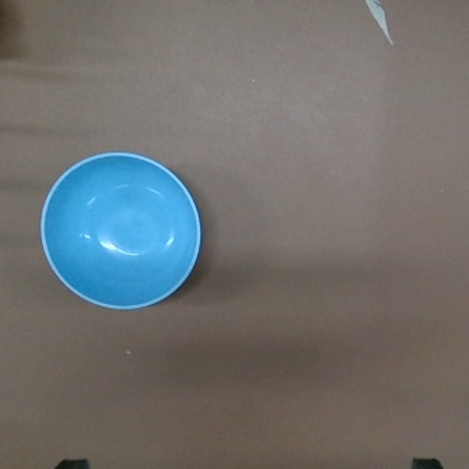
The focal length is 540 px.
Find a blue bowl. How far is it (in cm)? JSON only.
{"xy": [121, 230], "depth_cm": 50.3}
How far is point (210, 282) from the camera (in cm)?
52.6
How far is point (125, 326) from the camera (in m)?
0.528
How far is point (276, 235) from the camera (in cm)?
52.3
